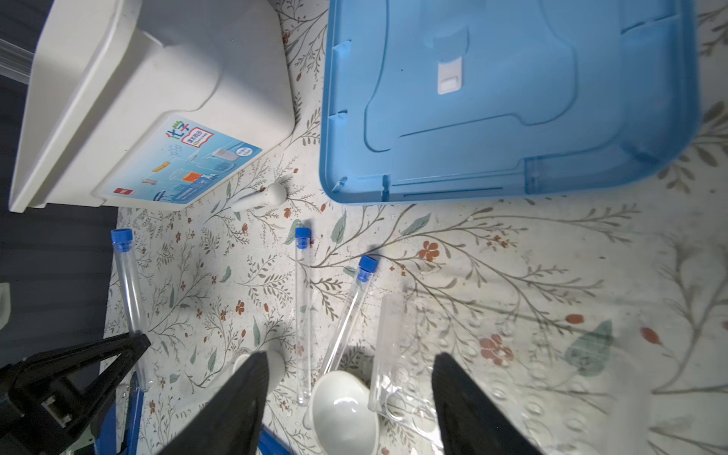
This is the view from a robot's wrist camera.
Query: Consider two claims. First: the white rod at column 260, row 199 is farther from the lens than the blue lid at column 512, row 99. Second: the blue lid at column 512, row 99 is farther from the lens than the white rod at column 260, row 199. Which one is wrong, the second claim or the first claim?
Result: the second claim
Query: Which way should the wrist camera pan, right or left, to push the white bin at column 157, row 79 out of the image soonest?
Result: right
Query: Suppose the photo fades out column by column, beginning on the right. Is the blue lid at column 512, row 99 gone before the middle of the picture?
Result: yes
Query: Were the white bin at column 157, row 79 exchanged with an item placed at the very middle of the picture, in which direction, right or left, would the white bin at column 157, row 79 be carried?
Result: right
